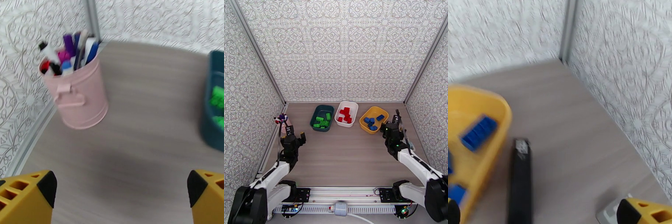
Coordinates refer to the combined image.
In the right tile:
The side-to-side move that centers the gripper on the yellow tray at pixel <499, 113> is 74 mm left.
